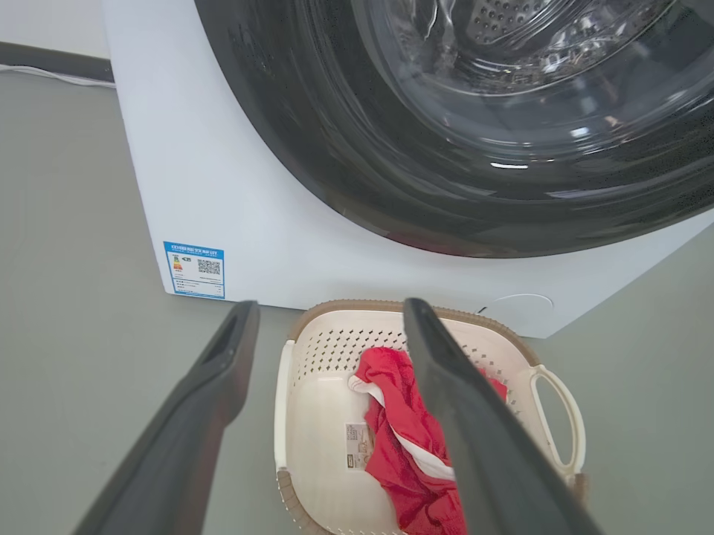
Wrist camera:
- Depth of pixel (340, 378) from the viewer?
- 0.519 metres
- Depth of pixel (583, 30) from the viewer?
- 0.297 metres
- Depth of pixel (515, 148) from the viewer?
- 0.338 metres
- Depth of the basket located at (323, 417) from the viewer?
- 0.487 metres
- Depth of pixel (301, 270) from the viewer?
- 0.468 metres
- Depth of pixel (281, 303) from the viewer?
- 0.534 metres
